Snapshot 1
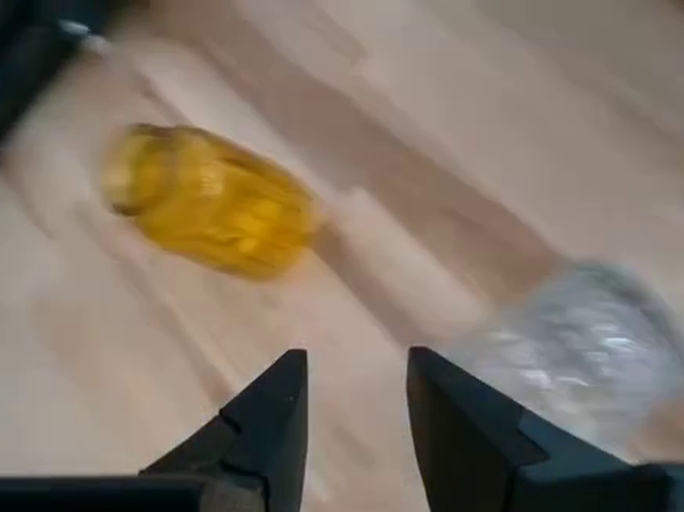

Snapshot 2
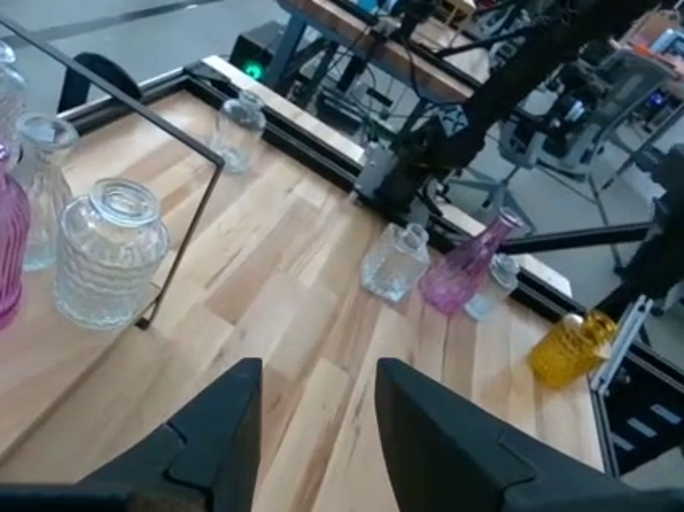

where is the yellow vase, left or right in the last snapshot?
Right
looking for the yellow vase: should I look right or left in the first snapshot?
Left
